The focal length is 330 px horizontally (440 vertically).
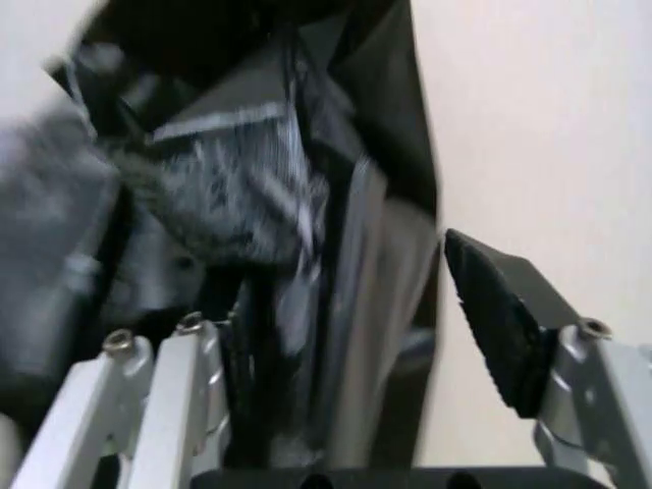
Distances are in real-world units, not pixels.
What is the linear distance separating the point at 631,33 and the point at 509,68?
0.395ft

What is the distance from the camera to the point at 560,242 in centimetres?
30.0

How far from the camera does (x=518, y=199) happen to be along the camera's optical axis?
0.964ft

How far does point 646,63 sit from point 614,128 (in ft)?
0.174

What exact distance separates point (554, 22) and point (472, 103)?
95 millimetres

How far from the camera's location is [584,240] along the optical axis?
0.303 metres

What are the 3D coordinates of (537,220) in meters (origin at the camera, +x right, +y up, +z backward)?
(0.195, 0.019, -0.297)

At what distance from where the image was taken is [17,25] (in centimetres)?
24.5

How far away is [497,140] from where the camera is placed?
289 mm

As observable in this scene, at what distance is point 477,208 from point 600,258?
12.9 cm

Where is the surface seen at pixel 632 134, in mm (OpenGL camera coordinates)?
(288, 79, -303)

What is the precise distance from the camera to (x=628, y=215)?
1.005ft

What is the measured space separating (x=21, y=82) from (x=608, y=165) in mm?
498

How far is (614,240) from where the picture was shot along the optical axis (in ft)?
1.004

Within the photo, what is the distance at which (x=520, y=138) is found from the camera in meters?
0.292

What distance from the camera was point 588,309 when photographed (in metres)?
0.306

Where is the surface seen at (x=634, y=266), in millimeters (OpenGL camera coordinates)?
(296, -13, -309)

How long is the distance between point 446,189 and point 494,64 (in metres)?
0.093
